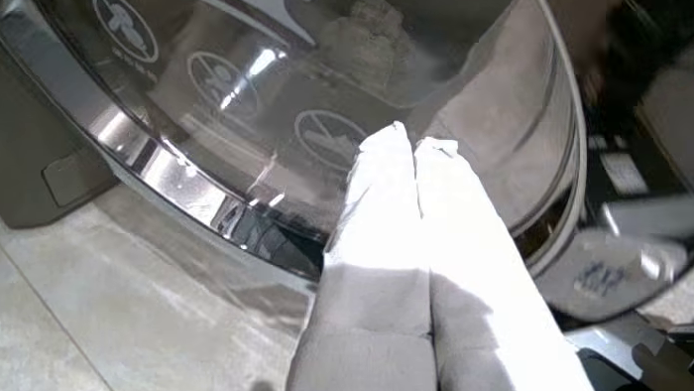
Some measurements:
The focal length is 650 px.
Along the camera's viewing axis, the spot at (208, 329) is 88.3 centimeters out.
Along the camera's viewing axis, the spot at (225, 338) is 88.1 centimeters out.
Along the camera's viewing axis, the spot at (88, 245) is 90.7 centimeters out.
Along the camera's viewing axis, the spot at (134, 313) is 87.6 centimeters out.
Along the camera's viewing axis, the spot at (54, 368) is 82.8 centimeters out.
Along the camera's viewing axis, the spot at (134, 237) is 92.4 centimeters out.
